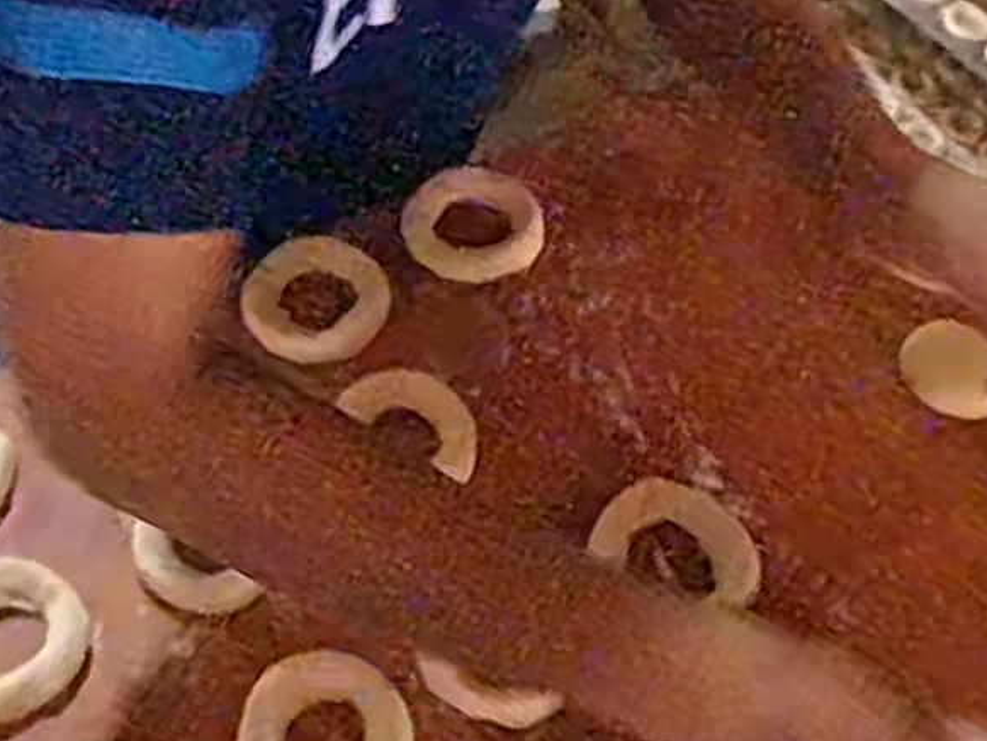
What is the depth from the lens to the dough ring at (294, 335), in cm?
69.4
